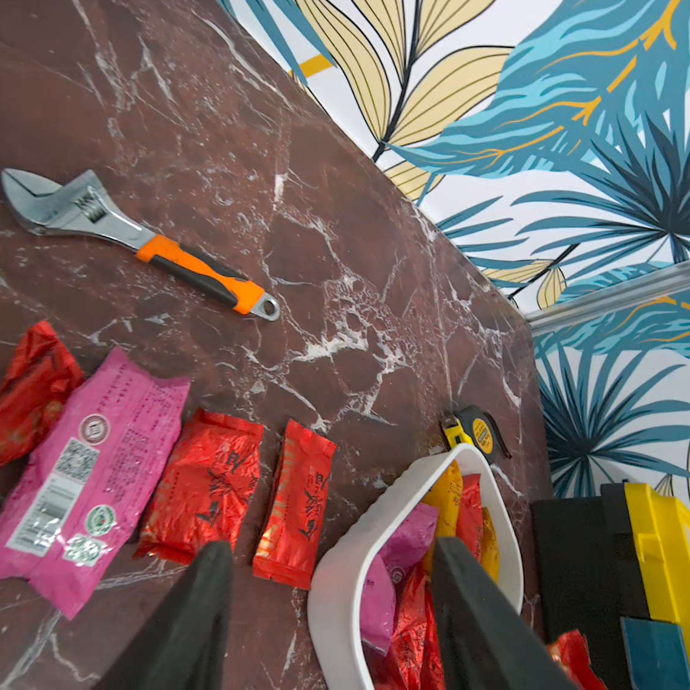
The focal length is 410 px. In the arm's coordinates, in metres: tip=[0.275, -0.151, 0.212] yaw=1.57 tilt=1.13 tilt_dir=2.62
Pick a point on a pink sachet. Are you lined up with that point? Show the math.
Pink sachet: at (75, 504)
Where the gripper would land if lowered vertically: (80, 539)
Gap right in the picture ≈ -0.006 m
Gap up in the picture ≈ 0.016 m
Picture right, in the arm's axes = (cos(yaw), sin(yaw)) = (cos(1.57), sin(1.57)) = (0.001, 1.000)
Picture up, in the arm's axes = (-sin(yaw), cos(yaw)) = (-1.000, 0.001)
Move = gap right × picture right + gap up × picture up = -0.006 × (0.001, 1.000) + 0.016 × (-1.000, 0.001) = (-0.016, -0.006) m
New position = tip + move = (0.275, -0.151) + (-0.016, -0.006) = (0.259, -0.157) m
Distance to move = √((-0.016)² + (-0.006)²) = 0.017 m
Lined up (within 0.02 m)? 0.017 < 0.02, so yes
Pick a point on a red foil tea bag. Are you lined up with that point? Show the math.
Red foil tea bag: at (290, 542)
Where the gripper would land if lowered vertically: (80, 539)
Gap right in the picture ≈ 0.147 m
Gap up in the picture ≈ -0.004 m
Picture right, in the arm's axes = (cos(yaw), sin(yaw)) = (cos(1.57), sin(1.57)) = (0.001, 1.000)
Picture up, in the arm's axes = (-sin(yaw), cos(yaw)) = (-1.000, 0.001)
Move = gap right × picture right + gap up × picture up = 0.147 × (0.001, 1.000) + (-0.004) × (-1.000, 0.001) = (0.004, 0.147) m
New position = tip + move = (0.275, -0.151) + (0.004, 0.147) = (0.279, -0.004) m
Distance to move = √(0.004² + 0.147²) = 0.147 m
Lined up (within 0.02 m)? 0.147 ≥ 0.02, so no
